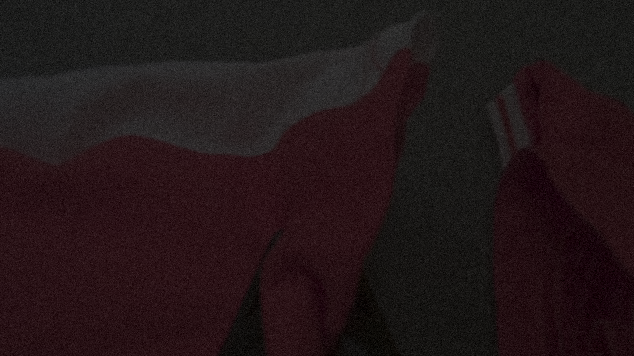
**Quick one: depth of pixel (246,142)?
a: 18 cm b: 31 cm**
a

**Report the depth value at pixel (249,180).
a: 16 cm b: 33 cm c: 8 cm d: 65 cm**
a

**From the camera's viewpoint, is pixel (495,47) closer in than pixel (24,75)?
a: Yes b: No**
b

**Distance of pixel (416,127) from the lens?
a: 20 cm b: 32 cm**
a

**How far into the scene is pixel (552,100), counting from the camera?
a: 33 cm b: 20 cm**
b

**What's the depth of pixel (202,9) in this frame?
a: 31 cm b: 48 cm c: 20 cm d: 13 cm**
c

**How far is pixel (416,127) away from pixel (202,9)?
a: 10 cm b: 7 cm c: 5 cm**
a

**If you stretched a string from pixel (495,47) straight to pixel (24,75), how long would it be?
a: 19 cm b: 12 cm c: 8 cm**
a

